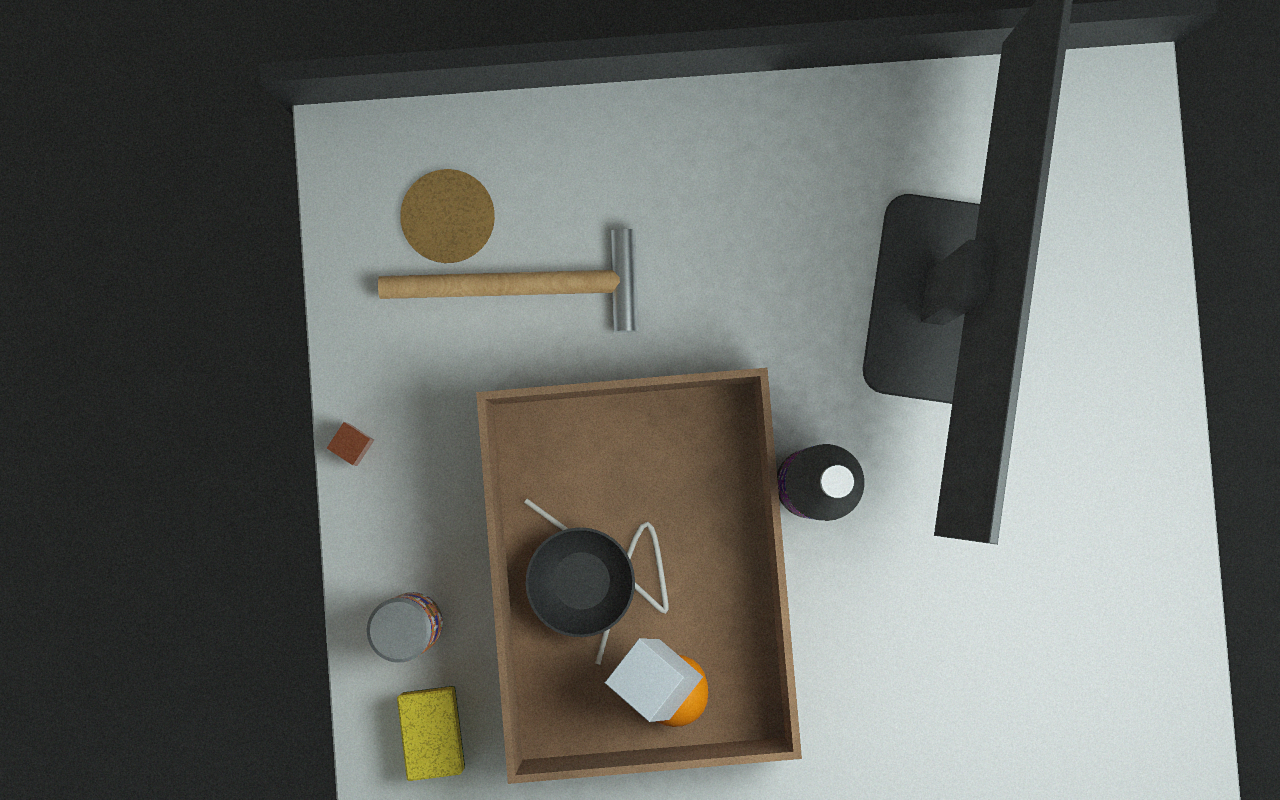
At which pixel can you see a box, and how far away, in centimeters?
(653, 679), 193.3 centimeters

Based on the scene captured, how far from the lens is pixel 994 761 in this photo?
2.078 metres

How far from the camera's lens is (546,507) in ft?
6.857

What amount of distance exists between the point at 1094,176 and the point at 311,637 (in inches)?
51.82

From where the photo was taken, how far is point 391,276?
2.087 metres

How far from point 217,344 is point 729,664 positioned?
107.4 cm

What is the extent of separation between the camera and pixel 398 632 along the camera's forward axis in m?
1.966

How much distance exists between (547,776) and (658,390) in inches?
16.91

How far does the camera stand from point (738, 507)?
2.089 meters

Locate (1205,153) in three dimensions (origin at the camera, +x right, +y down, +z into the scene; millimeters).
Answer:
(823, -359, 2808)

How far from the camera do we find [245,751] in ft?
9.089

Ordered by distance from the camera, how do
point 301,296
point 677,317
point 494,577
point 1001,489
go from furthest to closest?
point 301,296 > point 677,317 > point 494,577 > point 1001,489

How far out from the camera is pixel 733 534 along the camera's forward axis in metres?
2.088

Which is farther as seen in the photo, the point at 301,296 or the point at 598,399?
the point at 301,296

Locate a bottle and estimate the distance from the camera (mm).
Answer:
[820, 482], 1804 mm

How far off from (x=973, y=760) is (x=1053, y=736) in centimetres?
9.0

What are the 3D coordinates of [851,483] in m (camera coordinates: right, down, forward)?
(0.197, 0.078, 1.792)

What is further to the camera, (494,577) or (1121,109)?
(1121,109)

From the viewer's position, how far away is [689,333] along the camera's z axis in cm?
210.2
